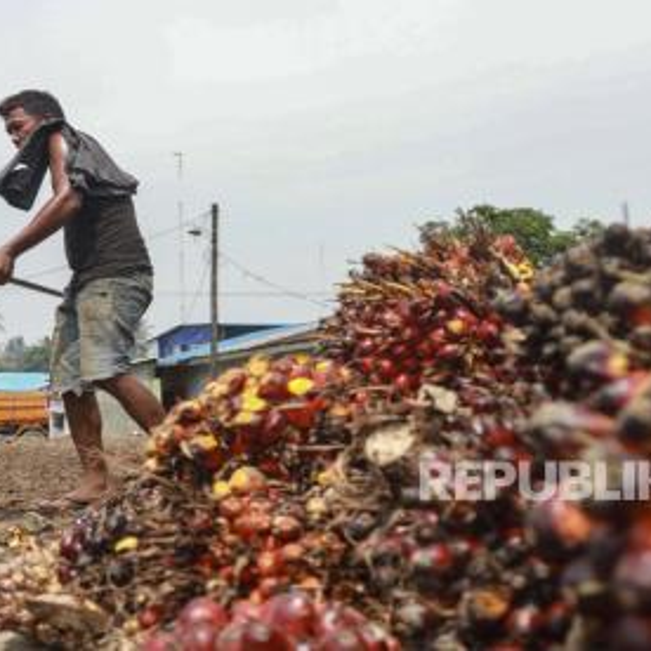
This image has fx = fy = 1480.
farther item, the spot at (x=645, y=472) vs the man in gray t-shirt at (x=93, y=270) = man in gray t-shirt at (x=93, y=270)
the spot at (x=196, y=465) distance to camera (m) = 3.35
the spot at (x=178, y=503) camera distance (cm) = 330
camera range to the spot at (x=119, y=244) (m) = 4.97
